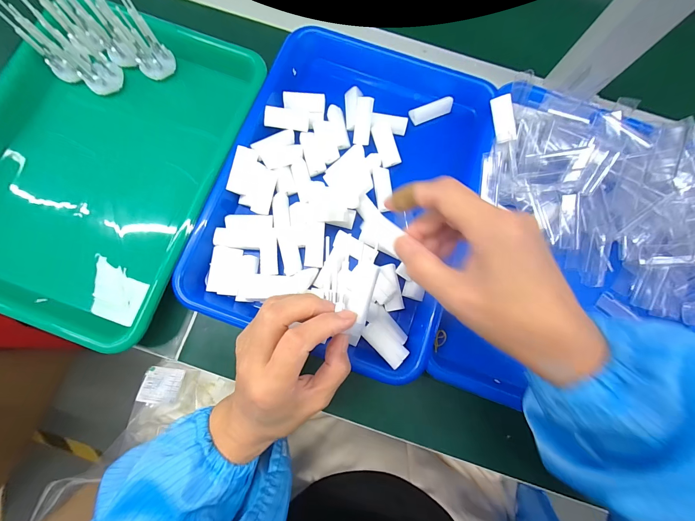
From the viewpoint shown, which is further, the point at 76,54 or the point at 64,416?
the point at 64,416

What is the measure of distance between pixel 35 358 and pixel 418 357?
4.102 ft

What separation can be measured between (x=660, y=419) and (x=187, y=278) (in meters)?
0.339

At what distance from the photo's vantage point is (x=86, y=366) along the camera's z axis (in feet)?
3.541

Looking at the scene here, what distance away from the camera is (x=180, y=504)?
21.1 centimetres

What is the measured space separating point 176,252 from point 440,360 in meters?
0.274

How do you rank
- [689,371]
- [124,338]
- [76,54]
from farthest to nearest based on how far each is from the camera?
[76,54]
[124,338]
[689,371]

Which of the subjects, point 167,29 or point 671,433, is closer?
point 671,433

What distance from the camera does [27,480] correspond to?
2.759 ft

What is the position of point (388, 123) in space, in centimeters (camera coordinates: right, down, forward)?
(4.4, -14.8, 31.8)

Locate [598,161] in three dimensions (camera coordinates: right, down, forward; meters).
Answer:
(0.243, -0.096, 0.283)

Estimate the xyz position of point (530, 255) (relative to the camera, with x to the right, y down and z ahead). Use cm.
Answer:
(9.9, -0.3, 15.8)

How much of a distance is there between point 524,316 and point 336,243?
0.180 m

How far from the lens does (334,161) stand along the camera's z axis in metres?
0.316

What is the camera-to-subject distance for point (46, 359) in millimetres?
950

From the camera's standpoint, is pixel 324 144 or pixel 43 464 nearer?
pixel 324 144

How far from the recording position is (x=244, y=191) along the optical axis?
30.1 cm

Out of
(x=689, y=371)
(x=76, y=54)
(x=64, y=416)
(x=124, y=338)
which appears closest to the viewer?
(x=689, y=371)

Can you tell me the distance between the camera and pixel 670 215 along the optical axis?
268 millimetres

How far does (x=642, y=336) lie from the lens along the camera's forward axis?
16.0 cm

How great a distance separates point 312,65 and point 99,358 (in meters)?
1.329

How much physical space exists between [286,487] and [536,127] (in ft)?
1.315

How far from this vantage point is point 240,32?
0.362m
